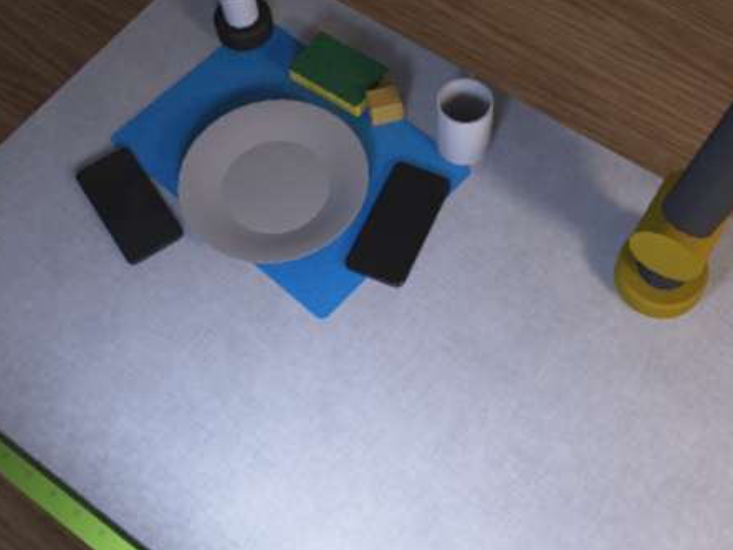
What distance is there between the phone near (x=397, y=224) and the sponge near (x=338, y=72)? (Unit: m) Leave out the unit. 0.23
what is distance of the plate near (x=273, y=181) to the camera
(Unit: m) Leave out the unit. 1.25
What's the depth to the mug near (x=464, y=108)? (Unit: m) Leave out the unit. 1.25
